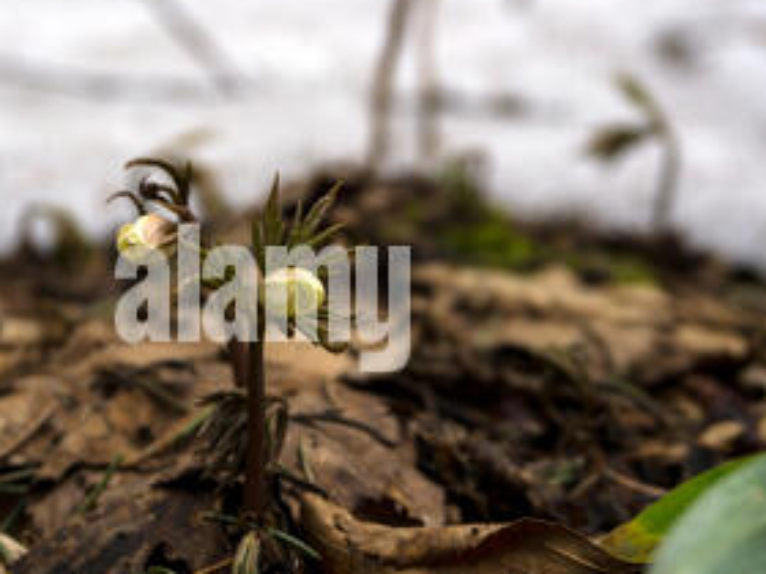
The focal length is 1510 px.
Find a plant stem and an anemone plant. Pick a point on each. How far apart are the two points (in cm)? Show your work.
Plant stem: at (255, 435), depth ≈ 27.2 cm
Anemone plant: at (274, 302), depth ≈ 25.7 cm
Gap in the image plane ≈ 2.4 cm
Depth gap = 27.2 − 25.7 = 1.5 cm
Straight-line distance = √(gap in the image plane² + depth gap²) = √(2.4² + 1.5²) = 2.8 cm
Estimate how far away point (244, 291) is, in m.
0.263
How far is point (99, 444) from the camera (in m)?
0.325
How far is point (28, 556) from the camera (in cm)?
28.7
